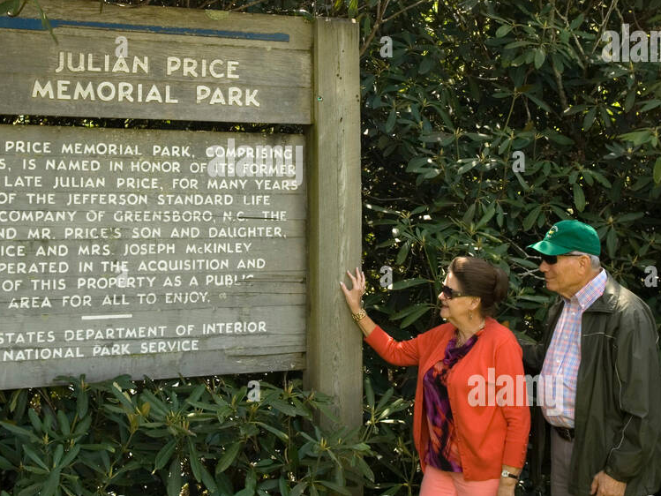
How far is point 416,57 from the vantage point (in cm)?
499

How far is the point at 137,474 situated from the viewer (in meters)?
3.80

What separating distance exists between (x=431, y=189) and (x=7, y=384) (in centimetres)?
224

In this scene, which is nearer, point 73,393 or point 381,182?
point 73,393

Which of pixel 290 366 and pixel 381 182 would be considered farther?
pixel 381 182

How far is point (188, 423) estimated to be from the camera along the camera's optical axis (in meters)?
3.76

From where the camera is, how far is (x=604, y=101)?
5.15 m

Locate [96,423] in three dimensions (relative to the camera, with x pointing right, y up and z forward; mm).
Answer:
(-882, -661, 3833)

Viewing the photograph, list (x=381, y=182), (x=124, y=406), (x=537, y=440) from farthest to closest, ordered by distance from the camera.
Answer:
1. (x=381, y=182)
2. (x=537, y=440)
3. (x=124, y=406)

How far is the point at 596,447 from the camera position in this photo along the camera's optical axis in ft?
13.0

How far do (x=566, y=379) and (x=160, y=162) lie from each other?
70.6 inches

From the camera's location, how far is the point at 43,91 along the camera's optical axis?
3.74 metres

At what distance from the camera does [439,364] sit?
4.13 metres

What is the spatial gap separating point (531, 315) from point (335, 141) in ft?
4.24

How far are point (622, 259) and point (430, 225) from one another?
3.08ft

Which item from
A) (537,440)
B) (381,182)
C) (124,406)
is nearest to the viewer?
(124,406)

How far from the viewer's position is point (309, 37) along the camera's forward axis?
4.31 m

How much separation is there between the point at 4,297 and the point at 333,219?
1.39m

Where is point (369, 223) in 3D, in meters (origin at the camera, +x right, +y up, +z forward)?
(0.18, 0.11, 4.80)

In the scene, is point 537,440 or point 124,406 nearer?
point 124,406

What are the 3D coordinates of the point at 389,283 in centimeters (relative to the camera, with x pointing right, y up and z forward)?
(26, -16, 457)

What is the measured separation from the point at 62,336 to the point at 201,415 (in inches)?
23.7

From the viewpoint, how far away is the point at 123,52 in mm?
3897
